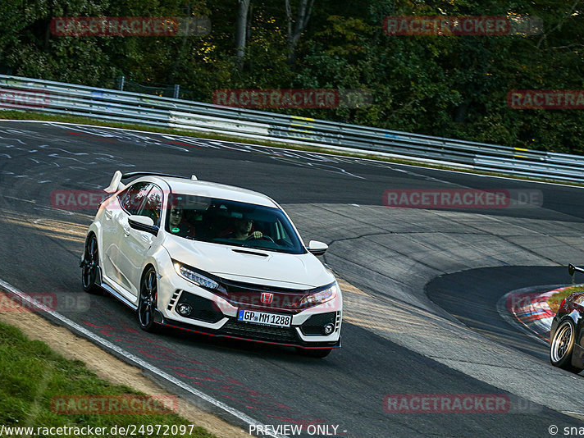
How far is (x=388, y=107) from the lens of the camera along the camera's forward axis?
79183 millimetres

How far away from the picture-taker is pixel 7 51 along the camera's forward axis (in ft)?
219

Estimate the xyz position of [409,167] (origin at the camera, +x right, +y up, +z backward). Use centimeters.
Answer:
(439, 191, -6456)

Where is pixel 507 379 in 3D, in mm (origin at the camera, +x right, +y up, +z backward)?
(2473, -1842, -19888)

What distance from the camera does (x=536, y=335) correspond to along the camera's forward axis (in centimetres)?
3082

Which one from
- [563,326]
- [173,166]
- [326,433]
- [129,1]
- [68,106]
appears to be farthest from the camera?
[129,1]

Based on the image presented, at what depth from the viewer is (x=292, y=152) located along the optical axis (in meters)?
62.2

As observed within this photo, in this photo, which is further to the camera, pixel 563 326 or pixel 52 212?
pixel 52 212

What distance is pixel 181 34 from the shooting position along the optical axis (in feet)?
249

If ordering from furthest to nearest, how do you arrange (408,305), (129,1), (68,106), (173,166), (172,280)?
(129,1)
(68,106)
(173,166)
(408,305)
(172,280)

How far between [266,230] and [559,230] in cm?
3445

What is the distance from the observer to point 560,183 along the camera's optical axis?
2792 inches

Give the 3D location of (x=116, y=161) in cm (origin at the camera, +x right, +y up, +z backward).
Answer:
(-457, 151, -4516)

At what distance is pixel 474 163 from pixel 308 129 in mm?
7447

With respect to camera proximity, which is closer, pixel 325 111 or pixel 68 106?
pixel 68 106

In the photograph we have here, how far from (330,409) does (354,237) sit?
25.3 m

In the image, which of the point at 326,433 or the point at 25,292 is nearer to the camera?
the point at 326,433

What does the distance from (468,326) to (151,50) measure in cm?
4978

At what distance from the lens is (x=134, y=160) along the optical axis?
46.2 metres

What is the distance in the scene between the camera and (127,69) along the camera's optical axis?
7394cm

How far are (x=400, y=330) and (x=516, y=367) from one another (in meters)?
2.42

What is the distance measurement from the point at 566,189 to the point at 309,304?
166 ft

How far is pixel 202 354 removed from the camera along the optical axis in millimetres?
16626
